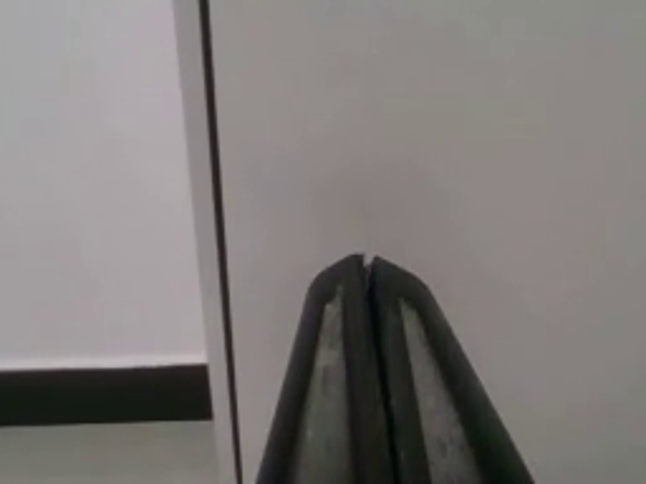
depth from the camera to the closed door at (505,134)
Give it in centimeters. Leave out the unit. 32
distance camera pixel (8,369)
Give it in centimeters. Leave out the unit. 71
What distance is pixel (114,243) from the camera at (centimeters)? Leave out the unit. 65
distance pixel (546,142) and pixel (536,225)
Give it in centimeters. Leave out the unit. 4
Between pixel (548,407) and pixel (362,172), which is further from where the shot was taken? pixel (548,407)
